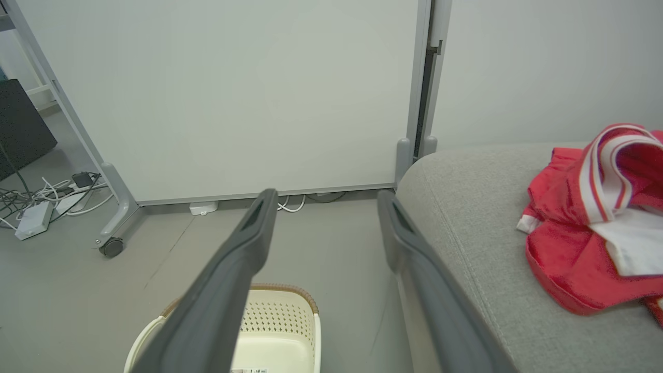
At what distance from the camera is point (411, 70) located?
2.154ft

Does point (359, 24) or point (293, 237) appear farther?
point (293, 237)

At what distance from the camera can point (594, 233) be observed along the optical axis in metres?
0.213

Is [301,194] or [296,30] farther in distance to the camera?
[301,194]

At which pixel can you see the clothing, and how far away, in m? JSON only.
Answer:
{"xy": [596, 227], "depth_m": 0.212}

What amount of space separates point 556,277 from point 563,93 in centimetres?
72.6

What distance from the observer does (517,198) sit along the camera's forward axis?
32.4 cm

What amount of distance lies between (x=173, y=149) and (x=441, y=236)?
0.794 m

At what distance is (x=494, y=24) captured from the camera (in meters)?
0.588

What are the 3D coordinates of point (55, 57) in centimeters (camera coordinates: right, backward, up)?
(-72.1, -61.9, 33.2)

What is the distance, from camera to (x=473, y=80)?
2.195ft

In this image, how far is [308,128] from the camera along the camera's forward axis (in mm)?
743

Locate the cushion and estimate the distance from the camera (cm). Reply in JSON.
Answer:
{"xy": [465, 207], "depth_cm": 33.9}

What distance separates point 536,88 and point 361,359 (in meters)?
0.812

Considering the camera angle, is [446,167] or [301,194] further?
[301,194]

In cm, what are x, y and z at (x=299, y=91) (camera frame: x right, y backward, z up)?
(-8.2, -68.5, 25.0)

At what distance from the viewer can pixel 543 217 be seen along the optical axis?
26.8cm

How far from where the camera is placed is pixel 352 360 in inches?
19.88

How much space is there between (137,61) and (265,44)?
0.338 meters
